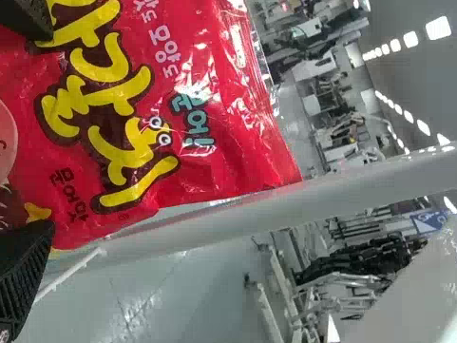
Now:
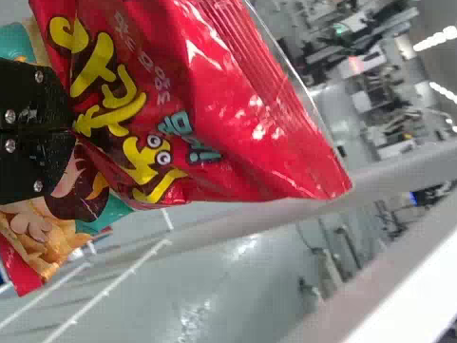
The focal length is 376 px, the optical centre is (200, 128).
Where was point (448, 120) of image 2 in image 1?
[389, 127]
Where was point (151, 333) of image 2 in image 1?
[93, 330]
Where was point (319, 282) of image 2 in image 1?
[263, 278]
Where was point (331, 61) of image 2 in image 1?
[286, 63]
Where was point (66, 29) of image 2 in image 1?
moved
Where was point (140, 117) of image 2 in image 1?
moved
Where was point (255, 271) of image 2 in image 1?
[202, 266]
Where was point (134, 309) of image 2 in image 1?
[76, 305]
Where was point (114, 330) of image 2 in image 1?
[53, 327]
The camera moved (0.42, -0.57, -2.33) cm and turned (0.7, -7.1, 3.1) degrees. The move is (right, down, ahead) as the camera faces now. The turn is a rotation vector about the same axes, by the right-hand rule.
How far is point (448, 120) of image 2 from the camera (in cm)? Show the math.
Match in image 1: (389, 127)
Lens distortion: small
With the camera's turn undone = (389, 127) rotated by (-0.7, 7.1, -3.1) degrees = (451, 119)
Parallax in x = 451 − 448 = 3 px, too small to triangulate
Estimated depth ≈ 545.5 cm
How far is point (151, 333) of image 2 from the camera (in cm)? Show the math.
Match in image 1: (93, 330)
Lens distortion: small
With the camera's turn undone = (93, 330) rotated by (-0.7, 7.1, -3.1) degrees = (152, 335)
Parallax in y = 335 − 333 = 2 px, too small to triangulate
Estimated depth ≈ 152.7 cm
